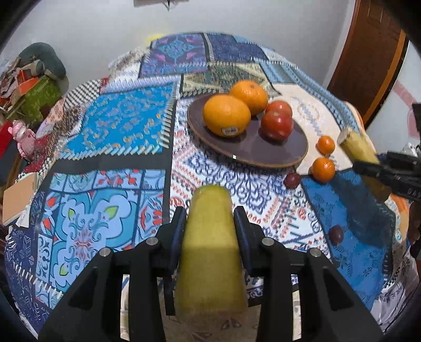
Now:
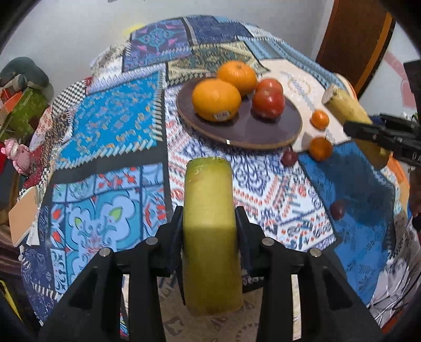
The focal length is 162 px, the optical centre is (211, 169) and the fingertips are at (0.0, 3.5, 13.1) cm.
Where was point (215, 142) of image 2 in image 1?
[220, 157]
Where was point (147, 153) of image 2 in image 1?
[152, 158]
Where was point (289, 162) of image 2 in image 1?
[291, 184]
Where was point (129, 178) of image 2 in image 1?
[130, 179]
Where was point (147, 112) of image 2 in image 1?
[157, 119]
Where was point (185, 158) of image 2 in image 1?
[189, 169]
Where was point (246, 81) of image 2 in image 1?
[257, 101]
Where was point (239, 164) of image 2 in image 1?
[242, 180]
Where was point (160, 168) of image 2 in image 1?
[162, 174]
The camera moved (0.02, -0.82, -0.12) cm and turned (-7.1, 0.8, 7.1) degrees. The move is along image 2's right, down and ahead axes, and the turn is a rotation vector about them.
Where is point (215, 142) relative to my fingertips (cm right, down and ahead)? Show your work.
In image 1: (220, 157)
Lens distortion: small
With the camera's turn undone = (220, 157) rotated by (7.1, -0.8, -7.1) degrees = (215, 136)
Disparity in y = 136 − 142 = -6 px, too small to triangulate
Estimated depth ≈ 20.2 cm
Right of the camera = (x − centre x) × depth / focal length = (215 − 211) × 20.2 / 162 = 0.5 cm
Down from the camera = (y − centre y) × depth / focal length = (142 − 169) × 20.2 / 162 = -3.4 cm
Offset = (right, down, depth) − fingertips = (0.5, -3.4, 20.2) − (0.0, 3.5, 13.1) = (0.5, -6.9, 7.1) cm
Between the fingers? no
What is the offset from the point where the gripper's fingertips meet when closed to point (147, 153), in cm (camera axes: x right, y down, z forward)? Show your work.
In image 1: (152, 158)
Lens distortion: small
With the camera's turn undone = (152, 158) rotated by (7.1, -0.8, -7.1) degrees = (146, 145)
Disparity in y = 145 − 153 = -8 px, too small to triangulate
Estimated depth ≈ 19.3 cm
Right of the camera ≈ -8.0 cm
Down from the camera ≈ -2.1 cm
Offset = (right, down, depth) − fingertips = (-8.0, -2.1, 19.3) − (0.0, 3.5, 13.1) = (-8.0, -5.6, 6.2) cm
Between the fingers? no
